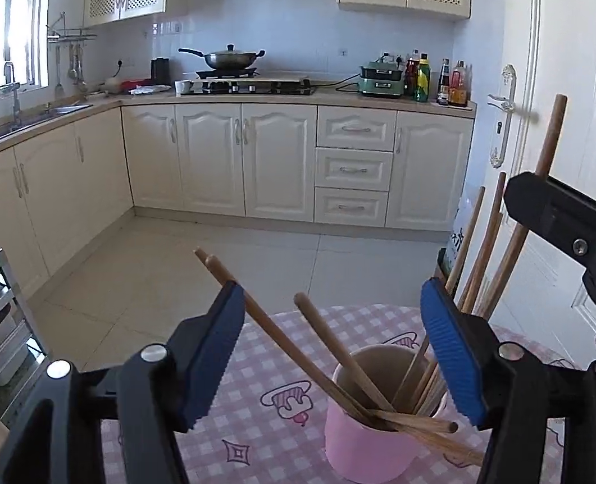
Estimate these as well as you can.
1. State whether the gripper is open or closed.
open
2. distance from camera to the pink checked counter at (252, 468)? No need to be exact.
Its depth is about 254mm.
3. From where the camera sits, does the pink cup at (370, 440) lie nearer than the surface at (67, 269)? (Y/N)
Y
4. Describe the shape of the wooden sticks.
long, thin rods
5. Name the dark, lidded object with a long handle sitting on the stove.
a wok
